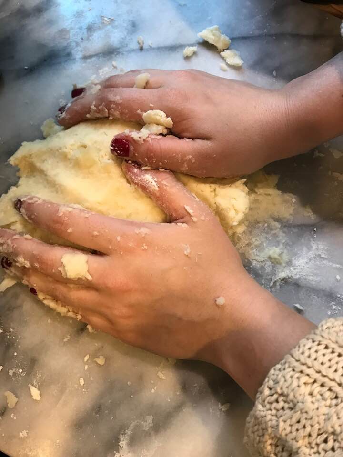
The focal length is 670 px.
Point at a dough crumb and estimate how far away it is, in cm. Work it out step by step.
Position in the image: (75, 266)
Endpoints: (61, 258), (91, 277)
Size in pixels = √((91 − 61)² + (277 − 258)²) = 36 px
True size ≈ 2.4 cm
Distance from the camera = focal length × true size / size in pixels = 670 × 2.4 / 36 = 44.7 cm
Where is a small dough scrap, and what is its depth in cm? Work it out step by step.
Position in the image: (148, 132)
Endpoints: (130, 136), (166, 127)
Size in pixels = √((166 − 130)² + (136 − 127)²) = 37 px
True size ≈ 2.5 cm
Distance from the camera = focal length × true size / size in pixels = 670 × 2.5 / 37 = 45.3 cm
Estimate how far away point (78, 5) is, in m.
0.595
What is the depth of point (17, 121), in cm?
54.6
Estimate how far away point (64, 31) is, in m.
0.584
